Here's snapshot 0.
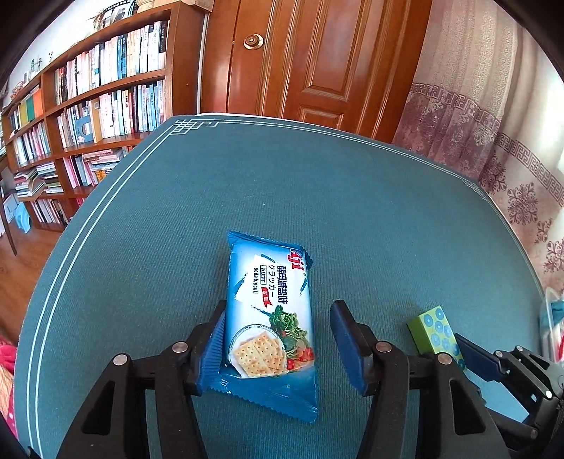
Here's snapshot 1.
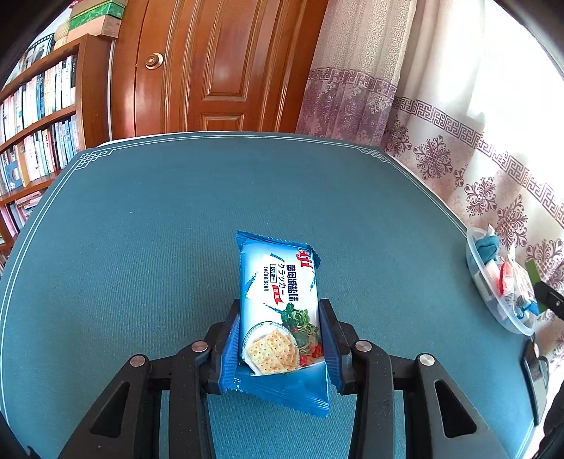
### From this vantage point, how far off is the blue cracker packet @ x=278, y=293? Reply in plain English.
Somewhere near 0.113 m.

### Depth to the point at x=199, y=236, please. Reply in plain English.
Approximately 0.190 m.

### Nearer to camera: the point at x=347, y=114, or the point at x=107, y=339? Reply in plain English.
the point at x=107, y=339

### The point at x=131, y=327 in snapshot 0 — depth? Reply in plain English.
The depth is 0.104 m.

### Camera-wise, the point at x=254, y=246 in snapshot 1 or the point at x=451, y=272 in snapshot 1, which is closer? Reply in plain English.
It's the point at x=254, y=246 in snapshot 1.

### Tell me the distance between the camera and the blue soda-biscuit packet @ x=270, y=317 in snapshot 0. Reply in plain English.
Around 0.105 m.

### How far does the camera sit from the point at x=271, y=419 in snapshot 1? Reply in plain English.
0.100 m.

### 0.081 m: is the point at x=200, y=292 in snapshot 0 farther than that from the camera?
yes

